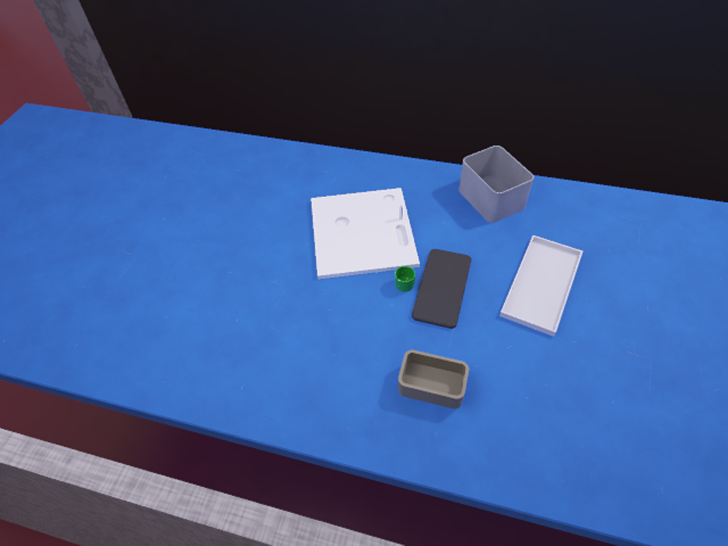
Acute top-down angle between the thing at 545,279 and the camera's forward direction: 30°
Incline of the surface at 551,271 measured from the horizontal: 0°
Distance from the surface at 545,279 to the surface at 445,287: 159 millimetres
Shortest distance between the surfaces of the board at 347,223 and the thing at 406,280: 16 millimetres
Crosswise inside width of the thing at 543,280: 76 millimetres
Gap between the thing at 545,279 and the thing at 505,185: 62 millimetres
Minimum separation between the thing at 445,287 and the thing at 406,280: 9 millimetres
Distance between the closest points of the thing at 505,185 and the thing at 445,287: 91 millimetres
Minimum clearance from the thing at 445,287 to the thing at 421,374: 66 millimetres
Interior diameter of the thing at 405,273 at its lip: 29 millimetres
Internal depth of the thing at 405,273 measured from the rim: 24 millimetres
